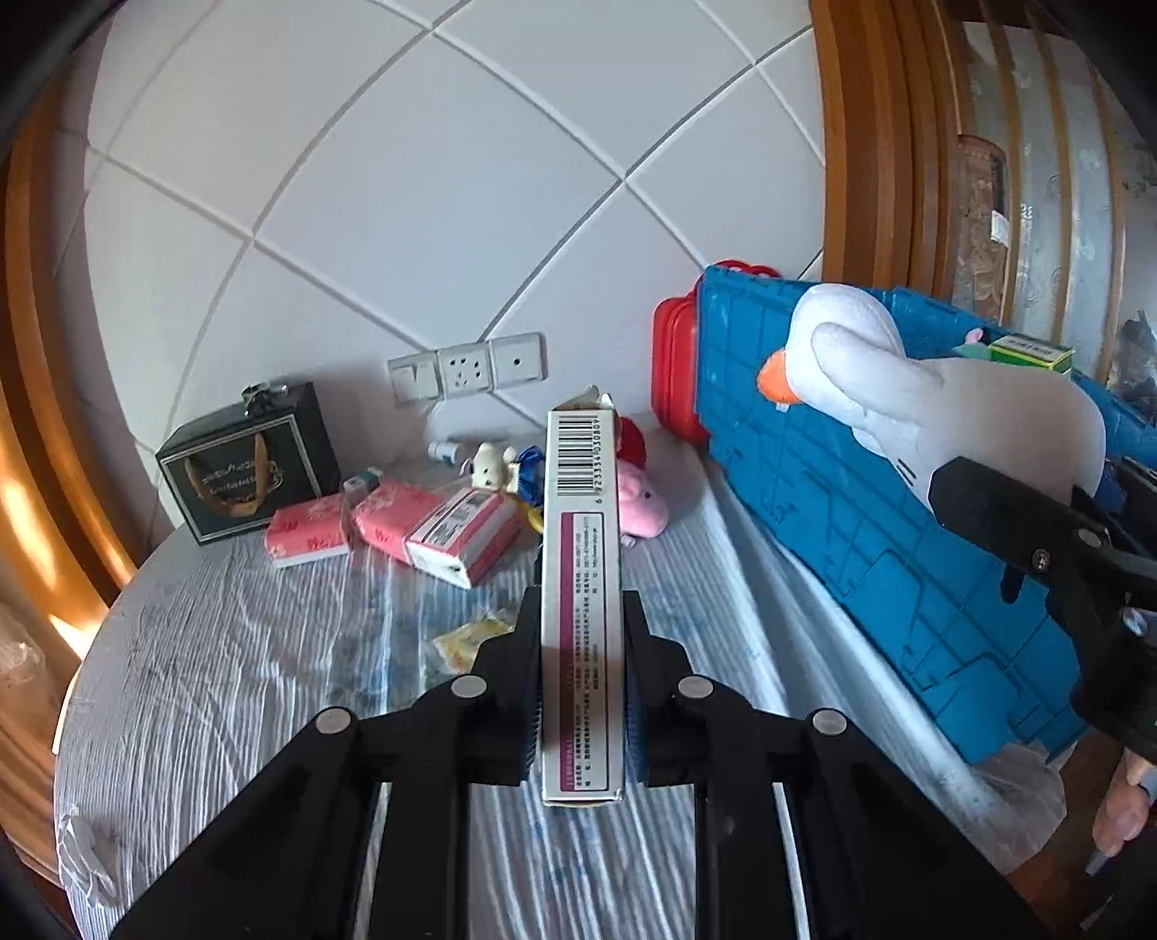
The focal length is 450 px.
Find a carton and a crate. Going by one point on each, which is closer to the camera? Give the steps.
Carton: pixel (583, 599), depth ≈ 10.6 cm
Crate: pixel (868, 522), depth ≈ 29.6 cm
Comparison: 10.6 < 29.6
Answer: carton
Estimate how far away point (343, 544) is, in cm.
47.3
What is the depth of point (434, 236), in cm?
50.6
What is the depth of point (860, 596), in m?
0.327
